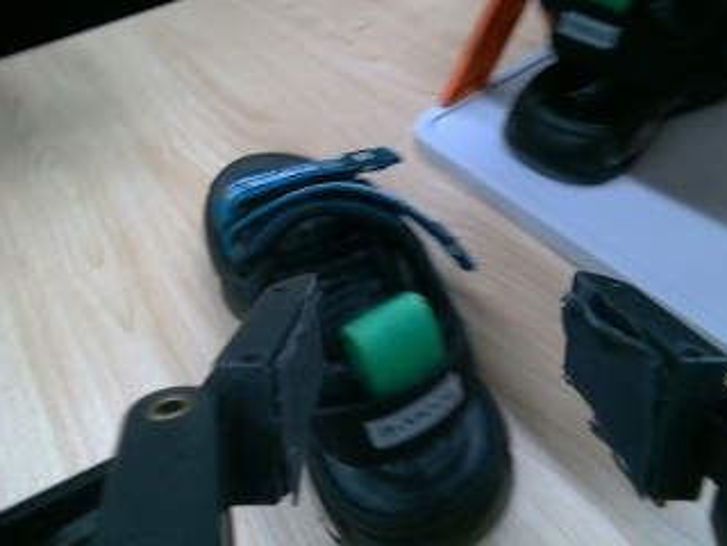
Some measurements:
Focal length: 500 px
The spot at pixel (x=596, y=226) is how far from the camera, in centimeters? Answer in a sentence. In this image, the depth of the spot at pixel (x=596, y=226) is roughly 23.2 centimeters.
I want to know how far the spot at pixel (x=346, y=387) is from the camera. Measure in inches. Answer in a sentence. From where the picture was taken, the spot at pixel (x=346, y=387) is about 3.9 inches away.
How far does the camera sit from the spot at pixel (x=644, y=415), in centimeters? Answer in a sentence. In camera coordinates, the spot at pixel (x=644, y=415) has a depth of 7.1 centimeters.
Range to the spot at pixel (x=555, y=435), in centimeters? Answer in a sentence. Seen from the camera, the spot at pixel (x=555, y=435) lies at a depth of 18.4 centimeters.
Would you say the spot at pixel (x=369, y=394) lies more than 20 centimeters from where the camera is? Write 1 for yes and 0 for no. 0
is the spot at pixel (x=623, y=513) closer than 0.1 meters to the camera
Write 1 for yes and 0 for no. 0
